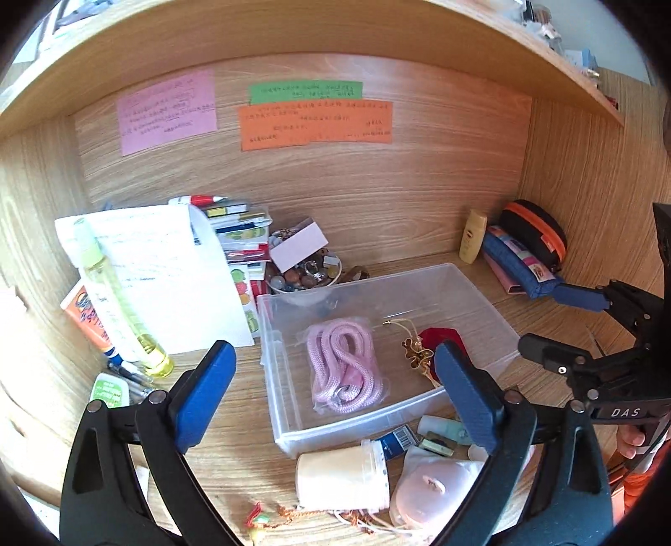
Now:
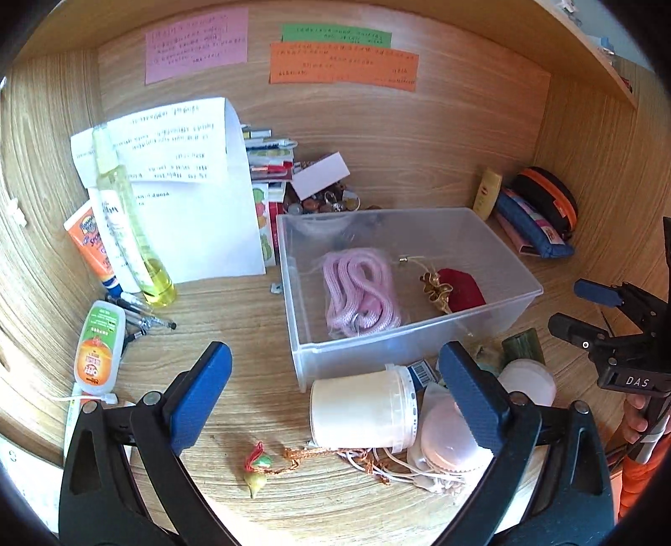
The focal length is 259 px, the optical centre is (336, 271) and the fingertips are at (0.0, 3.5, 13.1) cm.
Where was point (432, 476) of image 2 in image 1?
[409, 532]
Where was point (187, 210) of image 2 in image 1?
[173, 292]
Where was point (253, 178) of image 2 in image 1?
[230, 262]
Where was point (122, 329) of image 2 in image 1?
[126, 399]
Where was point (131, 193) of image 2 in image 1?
[118, 279]
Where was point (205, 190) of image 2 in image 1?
[185, 276]
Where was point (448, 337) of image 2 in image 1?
[426, 407]
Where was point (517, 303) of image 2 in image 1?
[499, 365]
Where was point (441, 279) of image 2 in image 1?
[423, 342]
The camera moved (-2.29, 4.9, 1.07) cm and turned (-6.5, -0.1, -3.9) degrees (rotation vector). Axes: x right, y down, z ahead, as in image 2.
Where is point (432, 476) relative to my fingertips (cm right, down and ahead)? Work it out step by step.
In image 1: (409, 532)
Lens distortion: too large to triangulate
Estimated depth ≈ 12.5 cm
Right of the camera ≈ 6.5 cm
Down from the camera ≈ 13.9 cm
Offset = (right, down, depth) - fingertips = (6.5, 13.9, 12.5) - (0.0, 3.5, 13.1) = (6.5, 10.4, -0.6) cm
If I closed now, would that point be between the fingertips? no
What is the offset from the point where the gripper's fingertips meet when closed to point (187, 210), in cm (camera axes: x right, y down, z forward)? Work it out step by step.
In image 1: (173, 292)
Lens distortion: too large to triangulate
Estimated depth ≈ 23.5 cm
Right of the camera ≈ -15.7 cm
Down from the camera ≈ -6.5 cm
Offset = (right, down, depth) - fingertips = (-15.7, -6.5, 23.5) - (0.0, 3.5, 13.1) = (-15.7, -10.0, 10.4) cm
If I closed now, would that point be between the fingertips? no
